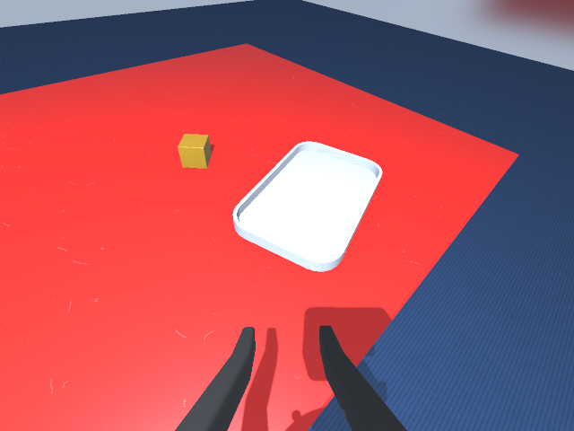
**Question:** Which is farther from the spot the photo was taken from, the cube seen at [195, 151] or the spot at [240, 280]?
**Answer:** the cube seen at [195, 151]

**Question:** Find the distance between the tray seen at [308, 205] and the camera.
**Answer:** 353 mm

**Question:** Of the spot at [7, 339] and the spot at [480, 316], which one is farther from the camera?
**Answer:** the spot at [480, 316]

**Question:** Quick check: how far is the spot at [394, 361] from the cube seen at [195, 151]?
**Answer:** 910 mm

